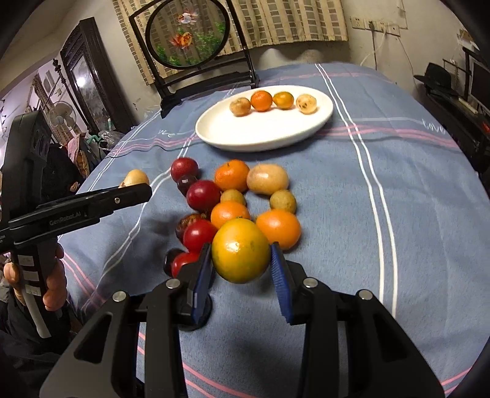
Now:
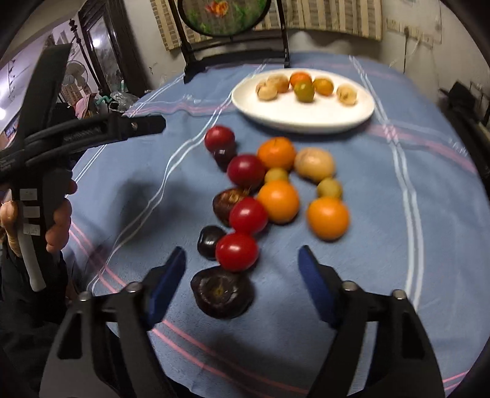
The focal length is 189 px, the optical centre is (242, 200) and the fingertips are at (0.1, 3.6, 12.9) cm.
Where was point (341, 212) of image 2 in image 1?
[291, 222]
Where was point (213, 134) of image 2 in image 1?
[177, 166]
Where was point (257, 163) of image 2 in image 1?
[212, 188]
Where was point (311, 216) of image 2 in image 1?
[260, 230]
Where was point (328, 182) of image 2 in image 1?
[278, 194]
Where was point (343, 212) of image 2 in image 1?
[292, 222]
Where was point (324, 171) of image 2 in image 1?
[274, 184]
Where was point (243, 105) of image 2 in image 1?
[205, 134]
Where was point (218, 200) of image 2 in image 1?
[179, 226]
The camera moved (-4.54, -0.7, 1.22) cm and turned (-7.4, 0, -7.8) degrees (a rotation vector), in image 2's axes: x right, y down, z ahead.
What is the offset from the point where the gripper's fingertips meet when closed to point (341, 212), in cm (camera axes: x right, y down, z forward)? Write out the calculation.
Match in image 1: (291, 222)
Lens distortion: too large to triangulate
Depth by eye ≈ 13.8 cm
Right of the camera ≈ 8.0 cm
Down from the camera ≈ 1.0 cm
Offset = (right, down, depth) - fingertips = (8.0, 1.0, 13.8) - (0.1, 3.6, 12.9) = (7.9, -2.6, 0.9) cm
Would the fingertips close on that exact spot? no
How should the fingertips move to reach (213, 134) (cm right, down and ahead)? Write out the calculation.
Match in image 1: (177, 166)
Lens distortion: too large to triangulate
Depth by eye ≈ 22.8 cm
Right of the camera ≈ -3.7 cm
Down from the camera ≈ -8.3 cm
Offset = (right, down, depth) - fingertips = (-3.7, -8.3, 22.8) - (0.1, 3.6, 12.9) = (-3.8, -11.9, 9.9) cm
Would the fingertips close on that exact spot? no
